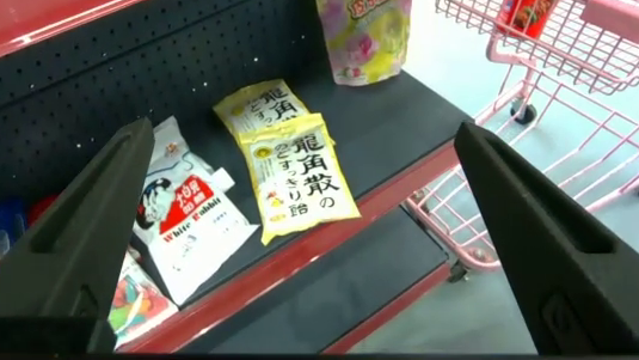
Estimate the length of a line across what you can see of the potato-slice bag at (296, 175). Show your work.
Physical size ≈ 12.4 cm
Edge pixels: (253, 188), (338, 164)
Size in pixels = √((338 - 253)² + (188 - 164)²) = 88 px
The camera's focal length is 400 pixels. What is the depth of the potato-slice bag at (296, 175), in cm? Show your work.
Depth = focal length · physical size / size in pixels = 400 · 12.4 / 88 = 56.4 cm
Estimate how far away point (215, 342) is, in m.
0.819
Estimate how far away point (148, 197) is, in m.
0.528
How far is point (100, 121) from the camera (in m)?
0.592
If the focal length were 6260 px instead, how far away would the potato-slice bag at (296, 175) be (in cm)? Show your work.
Depth = focal length · physical size / size in pixels = 6260 · 12.4 / 88 = 882.1 cm
